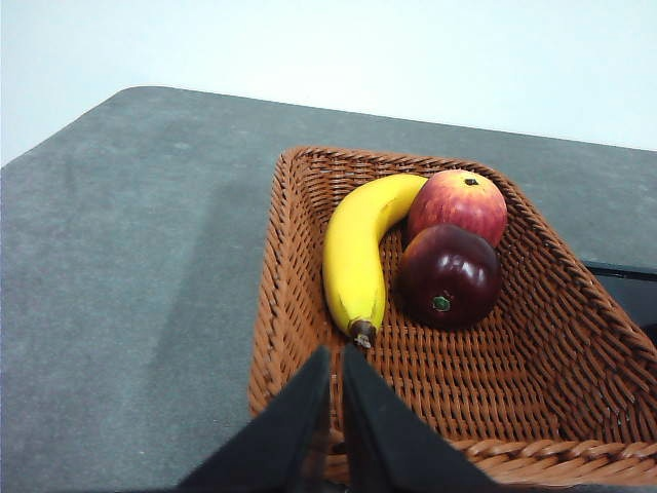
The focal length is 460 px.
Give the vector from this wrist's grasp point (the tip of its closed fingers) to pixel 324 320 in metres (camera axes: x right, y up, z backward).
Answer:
(-0.008, -0.016, -0.162)

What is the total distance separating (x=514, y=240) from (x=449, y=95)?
16.25 inches

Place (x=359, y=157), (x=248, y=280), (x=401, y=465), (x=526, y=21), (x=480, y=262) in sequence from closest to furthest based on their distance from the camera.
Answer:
(x=401, y=465) → (x=480, y=262) → (x=248, y=280) → (x=359, y=157) → (x=526, y=21)

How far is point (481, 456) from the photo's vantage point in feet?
0.56

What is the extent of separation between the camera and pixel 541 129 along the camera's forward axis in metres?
0.72

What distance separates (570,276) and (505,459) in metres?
0.15

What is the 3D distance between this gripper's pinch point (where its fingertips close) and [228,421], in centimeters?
13.8

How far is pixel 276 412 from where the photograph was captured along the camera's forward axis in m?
0.09

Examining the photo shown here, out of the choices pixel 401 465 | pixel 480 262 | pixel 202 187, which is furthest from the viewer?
pixel 202 187

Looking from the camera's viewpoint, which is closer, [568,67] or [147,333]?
[147,333]

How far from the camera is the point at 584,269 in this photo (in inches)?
11.24

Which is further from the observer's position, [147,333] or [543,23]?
[543,23]

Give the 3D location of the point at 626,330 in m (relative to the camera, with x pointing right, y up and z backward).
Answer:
(0.148, -0.043, -0.240)

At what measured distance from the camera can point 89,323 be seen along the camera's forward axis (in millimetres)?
278

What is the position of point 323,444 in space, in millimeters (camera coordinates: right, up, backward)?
(-3, -44, -105)

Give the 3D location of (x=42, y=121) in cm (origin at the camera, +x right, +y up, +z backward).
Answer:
(-43.2, 18.4, -68.8)

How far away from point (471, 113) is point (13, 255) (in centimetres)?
61.1

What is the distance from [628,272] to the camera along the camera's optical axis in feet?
1.33

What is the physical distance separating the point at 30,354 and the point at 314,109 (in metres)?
0.53

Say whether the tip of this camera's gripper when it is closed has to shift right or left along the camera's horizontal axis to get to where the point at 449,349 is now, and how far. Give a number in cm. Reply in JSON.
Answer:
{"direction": "right", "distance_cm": 6.8}

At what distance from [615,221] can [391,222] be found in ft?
0.97

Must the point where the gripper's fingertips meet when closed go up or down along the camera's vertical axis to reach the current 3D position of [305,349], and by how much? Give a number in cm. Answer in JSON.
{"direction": "down", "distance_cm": 2.4}

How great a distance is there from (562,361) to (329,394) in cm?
20.4

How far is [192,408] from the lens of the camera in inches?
9.40

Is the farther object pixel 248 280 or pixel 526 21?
pixel 526 21

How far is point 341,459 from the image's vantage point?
6.60 inches

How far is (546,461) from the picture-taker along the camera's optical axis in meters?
0.17
